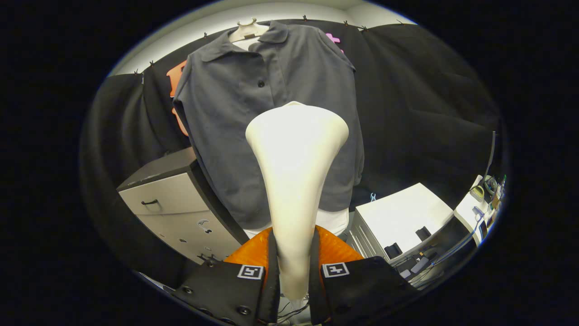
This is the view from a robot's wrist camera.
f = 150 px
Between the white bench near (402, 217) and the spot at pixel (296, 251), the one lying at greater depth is the white bench near (402, 217).
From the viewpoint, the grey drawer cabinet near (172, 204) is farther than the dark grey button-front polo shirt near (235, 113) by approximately 5.6 centimeters.
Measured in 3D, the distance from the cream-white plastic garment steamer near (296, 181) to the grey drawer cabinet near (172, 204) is 47.9 centimeters.
